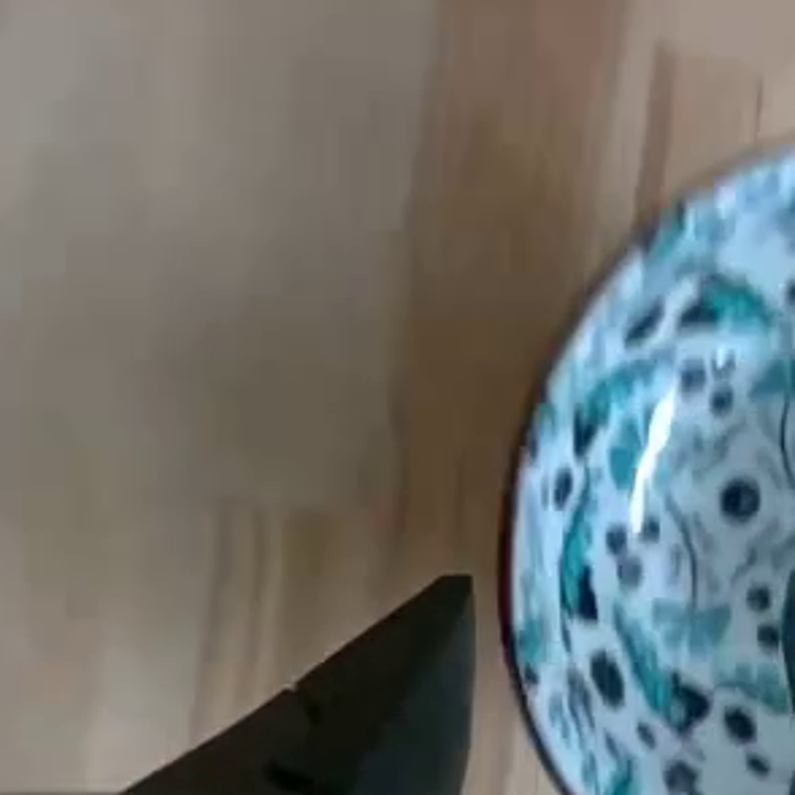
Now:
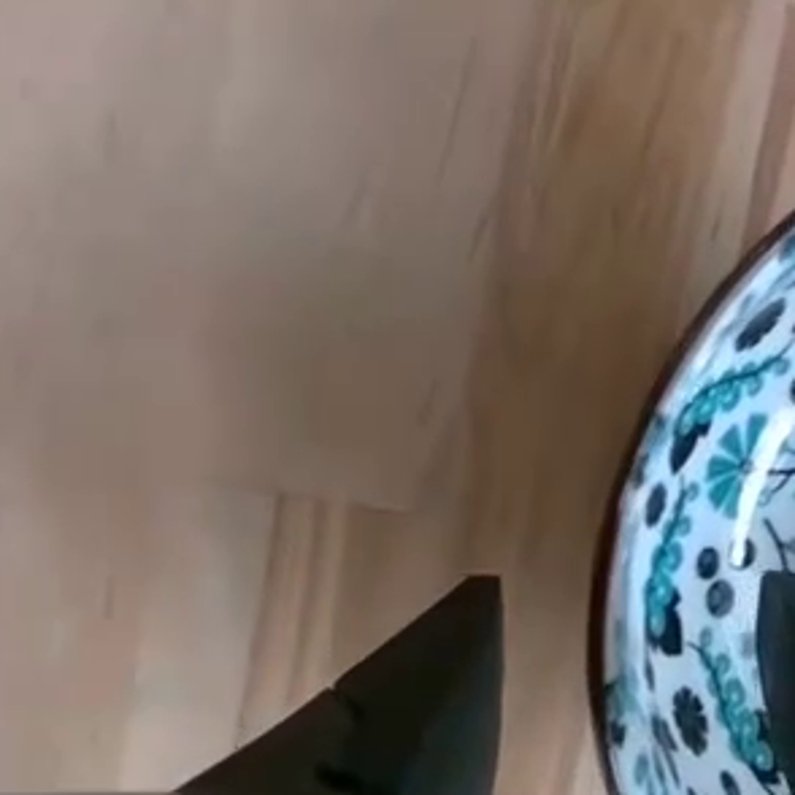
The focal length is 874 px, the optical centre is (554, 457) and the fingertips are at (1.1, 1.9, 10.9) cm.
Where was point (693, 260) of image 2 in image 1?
[586, 274]
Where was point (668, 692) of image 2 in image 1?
[585, 655]
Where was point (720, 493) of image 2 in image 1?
[622, 476]
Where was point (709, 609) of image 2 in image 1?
[621, 581]
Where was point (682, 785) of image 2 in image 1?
[599, 731]
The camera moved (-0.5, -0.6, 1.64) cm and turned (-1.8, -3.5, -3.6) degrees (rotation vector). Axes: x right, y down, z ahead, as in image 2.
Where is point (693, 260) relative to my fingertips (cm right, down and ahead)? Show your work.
Same point in image 1: (586, 274)
Lens distortion: small
Corrected for the turn = (586, 274) rotated by (1.8, 3.5, 3.6) degrees = (652, 248)
Disparity in x = 652 - 693 = -41 px
Pixels from centre = 652 - 554 = 98 px
Depth = (focal length * move right - pixels from centre * move ahead) / disparity = (874 * (-0.5) - 98 * 1.64) / (-41) = (-437 - 160.72) / (-41) = -597.72 / (-41) = 14.6 cm
Right of the camera = (x - centre x) * depth / focal length = (693 - 554) * 14.6 / 874 = 2.3 cm
Down from the camera = (y - centre y) * depth / focal length = (260 - 457) * 14.6 / 874 = -3.3 cm
Offset = (right, down, depth) - fingertips = (2.3, -3.3, 14.6) - (1.1, 1.9, 10.9) = (1.2, -5.2, 3.7) cm
Between the fingers? no
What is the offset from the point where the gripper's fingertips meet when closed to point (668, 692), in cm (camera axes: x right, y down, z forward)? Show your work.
Same point in image 1: (585, 655)
Lens distortion: small
Corrected for the turn = (585, 655) rotated by (1.8, 3.5, 3.6) degrees = (627, 630)
Disparity in y = 630 - 692 = -62 px
Pixels from centre = 630 - 457 = 173 px
Depth = (focal length * move down - pixels from centre * move ahead) / disparity = (874 * (-0.6) - 173 * 1.64) / (-62) = (-524.4 - 283.72) / (-62) = -808.12 / (-62) = 13.0 cm
Right of the camera = (x - centre x) * depth / focal length = (668 - 554) * 13.0 / 874 = 1.7 cm
Down from the camera = (y - centre y) * depth / focal length = (692 - 457) * 13.0 / 874 = 3.5 cm
Offset = (right, down, depth) - fingertips = (1.7, 3.5, 13.0) - (1.1, 1.9, 10.9) = (0.6, 1.6, 2.1) cm
Between the fingers? no
